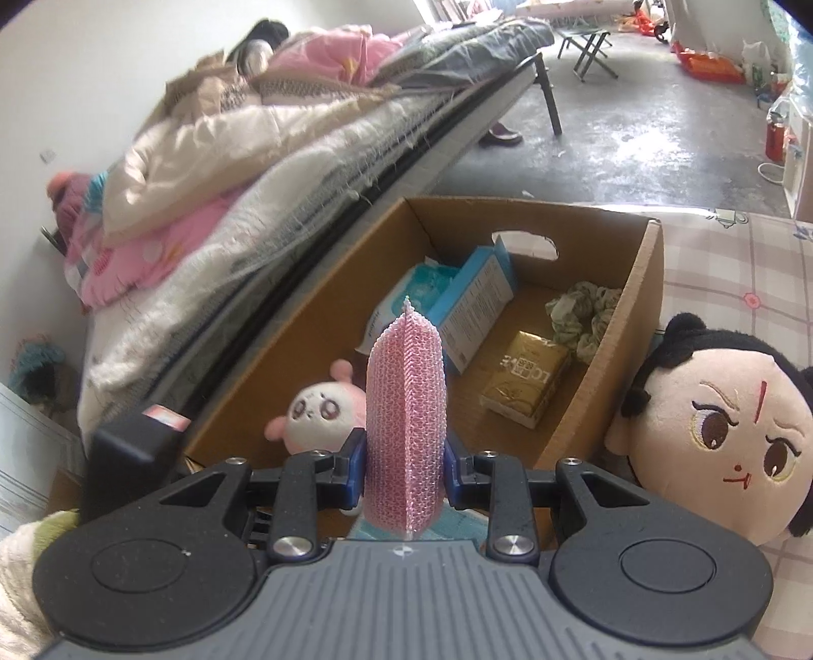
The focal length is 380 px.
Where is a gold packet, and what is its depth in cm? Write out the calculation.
Position in the image: (526, 383)
Endpoints: (498, 364), (554, 393)
Span in the image = sqrt((554 - 498)^2 + (393 - 364)^2) = 63 px
True span ≈ 5.3 cm
Distance from the camera = focal length * true span / span in the image = 380 * 5.3 / 63 = 32.0 cm
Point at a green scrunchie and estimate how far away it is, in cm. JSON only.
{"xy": [584, 312], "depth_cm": 29.8}
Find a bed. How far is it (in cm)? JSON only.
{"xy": [253, 177], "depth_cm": 61.7}
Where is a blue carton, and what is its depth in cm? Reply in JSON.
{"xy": [475, 304], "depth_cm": 34.8}
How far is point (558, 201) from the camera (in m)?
1.05
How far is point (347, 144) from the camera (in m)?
0.61
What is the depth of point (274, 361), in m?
0.35
